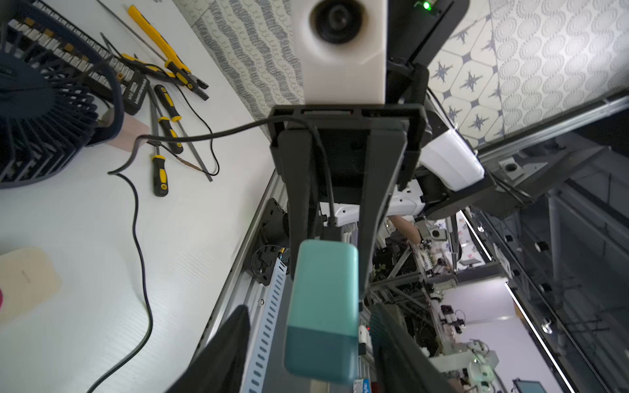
Give me the range from the camera to point (258,73). Report lengths in inches. Answer: 23.9 inches.
What's the range from the camera to point (213,25) (inches)? Answer: 22.0 inches.
Any idea how far point (258,73) is from point (55,371) (inches)? Answer: 24.3 inches.
